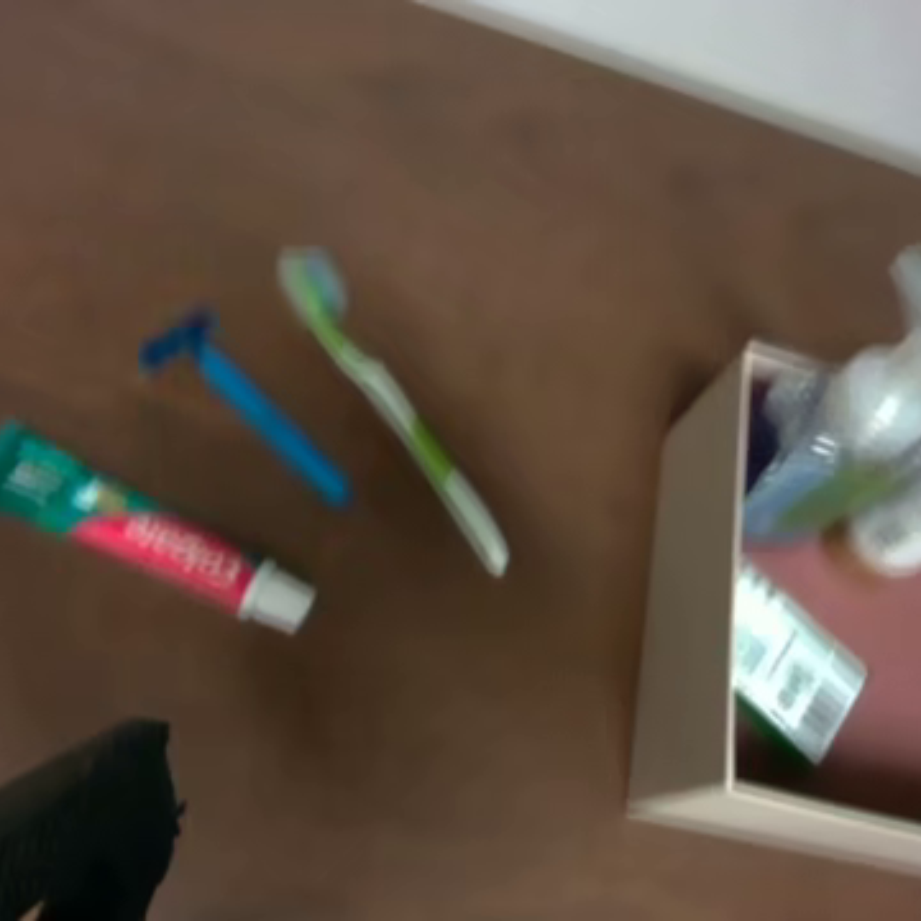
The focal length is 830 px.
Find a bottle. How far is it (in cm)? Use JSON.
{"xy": [850, 418], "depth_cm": 33.5}
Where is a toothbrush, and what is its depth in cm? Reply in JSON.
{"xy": [310, 282], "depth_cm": 40.7}
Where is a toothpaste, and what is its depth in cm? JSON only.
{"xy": [26, 482], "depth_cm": 32.8}
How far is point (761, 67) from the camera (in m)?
0.584
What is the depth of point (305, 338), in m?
0.409
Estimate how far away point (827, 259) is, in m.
0.558
